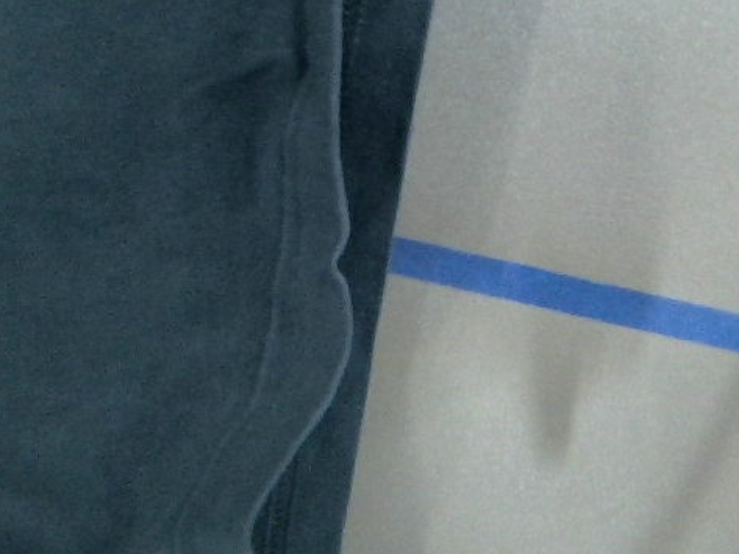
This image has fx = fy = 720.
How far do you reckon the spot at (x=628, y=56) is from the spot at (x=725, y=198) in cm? ~4.4 cm
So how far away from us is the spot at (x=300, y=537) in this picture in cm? ~19.0 cm
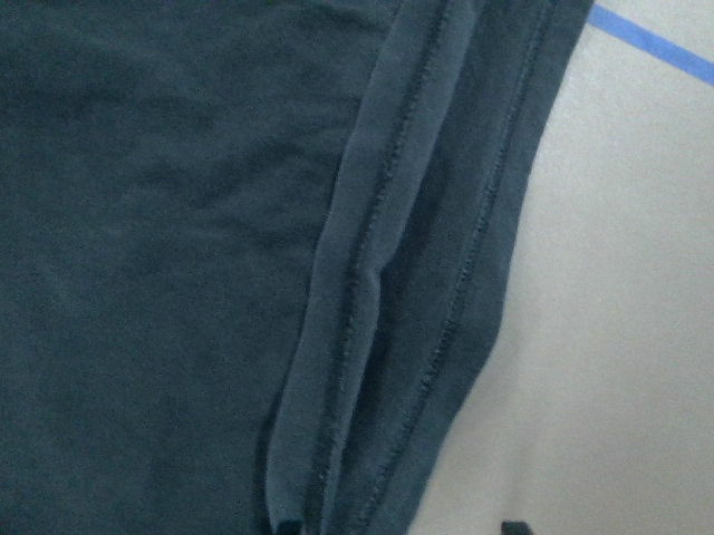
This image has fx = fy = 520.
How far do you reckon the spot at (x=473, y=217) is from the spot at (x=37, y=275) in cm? ~15.9 cm
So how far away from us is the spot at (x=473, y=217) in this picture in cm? ~20.2 cm
